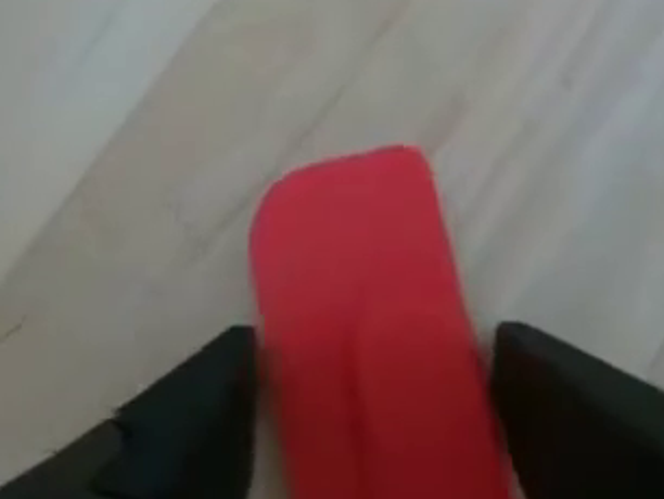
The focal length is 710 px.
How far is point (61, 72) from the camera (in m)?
0.105
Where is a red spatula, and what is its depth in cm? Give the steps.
Pixel: (389, 426)
Edge pixels: (271, 380), (474, 333)
Apparent span = √((474 - 271)² + (380 - 333)²) = 208 px
Real span ≈ 2.8 cm
Distance = focal length · real span / apparent span = 710 · 2.8 / 208 = 9.6 cm
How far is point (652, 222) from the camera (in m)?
0.100
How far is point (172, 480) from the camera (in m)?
0.063
